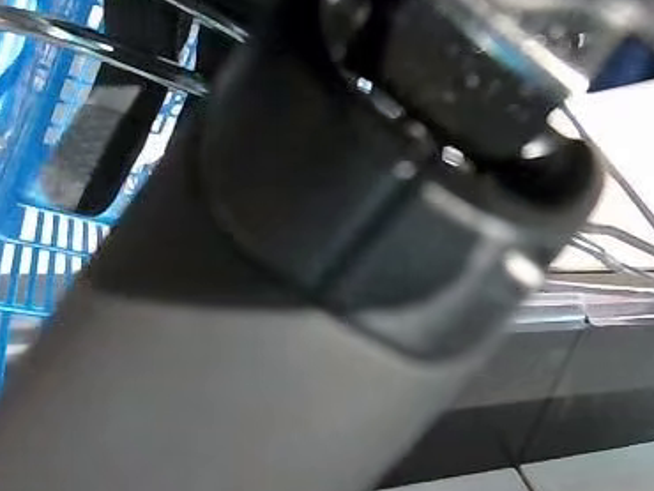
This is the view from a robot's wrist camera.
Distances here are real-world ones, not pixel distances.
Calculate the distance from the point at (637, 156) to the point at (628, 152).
19 mm
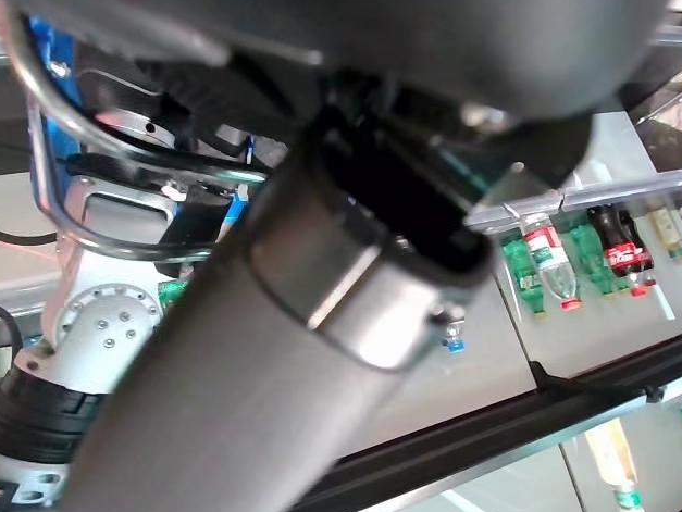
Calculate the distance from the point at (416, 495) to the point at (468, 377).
369 mm
